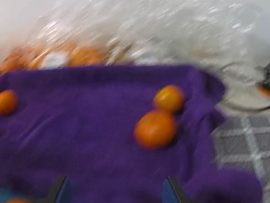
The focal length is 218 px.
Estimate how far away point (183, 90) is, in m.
0.283
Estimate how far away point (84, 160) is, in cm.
23.4
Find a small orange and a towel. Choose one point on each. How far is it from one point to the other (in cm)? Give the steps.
Small orange: at (169, 98), depth ~ 25.5 cm
Towel: at (83, 140), depth ~ 25.7 cm
Gap across the image ~ 11.4 cm
Depth gap = 25.7 - 25.5 = 0.2 cm
Distance = sqrt(gap across the image**2 + depth gap**2) = sqrt(11.4**2 + 0.2**2) = 11.4 cm
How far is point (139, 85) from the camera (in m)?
0.318
